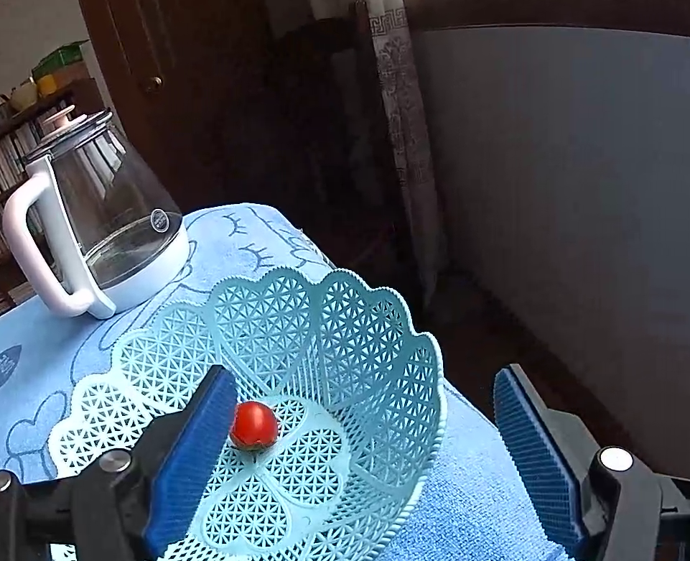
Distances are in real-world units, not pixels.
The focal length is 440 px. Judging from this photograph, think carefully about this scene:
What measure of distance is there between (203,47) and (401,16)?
1096mm

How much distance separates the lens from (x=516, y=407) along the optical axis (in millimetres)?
98

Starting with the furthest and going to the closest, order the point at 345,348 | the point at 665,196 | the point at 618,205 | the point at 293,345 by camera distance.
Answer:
the point at 618,205, the point at 665,196, the point at 293,345, the point at 345,348

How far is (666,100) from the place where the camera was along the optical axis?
1.258 ft

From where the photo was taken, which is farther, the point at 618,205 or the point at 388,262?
the point at 388,262

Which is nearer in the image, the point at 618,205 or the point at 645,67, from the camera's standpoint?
the point at 645,67

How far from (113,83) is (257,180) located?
823mm

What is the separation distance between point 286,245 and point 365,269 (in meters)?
0.87

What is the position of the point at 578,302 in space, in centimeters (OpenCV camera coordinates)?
(43.5, 4.6, 74.4)

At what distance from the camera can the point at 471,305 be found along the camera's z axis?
121.6 cm

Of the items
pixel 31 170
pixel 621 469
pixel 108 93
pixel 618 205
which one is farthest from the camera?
pixel 108 93

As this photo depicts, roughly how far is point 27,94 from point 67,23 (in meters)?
0.37

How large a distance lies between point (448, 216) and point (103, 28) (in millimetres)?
1638

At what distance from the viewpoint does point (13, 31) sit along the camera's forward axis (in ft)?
4.26

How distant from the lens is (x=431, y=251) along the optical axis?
4.080ft

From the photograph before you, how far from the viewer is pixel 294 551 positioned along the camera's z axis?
6.78 inches

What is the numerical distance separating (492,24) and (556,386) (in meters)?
0.76

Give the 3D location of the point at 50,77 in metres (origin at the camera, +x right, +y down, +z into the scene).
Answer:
(-1.185, -0.783, 1.332)

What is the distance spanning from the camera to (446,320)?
122.8 cm

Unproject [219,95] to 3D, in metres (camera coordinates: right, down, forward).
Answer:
(-0.556, -0.799, 1.756)

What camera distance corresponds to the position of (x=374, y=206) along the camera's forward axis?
4.292 ft

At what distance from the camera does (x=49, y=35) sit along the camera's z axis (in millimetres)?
1380

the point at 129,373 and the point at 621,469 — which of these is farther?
the point at 129,373
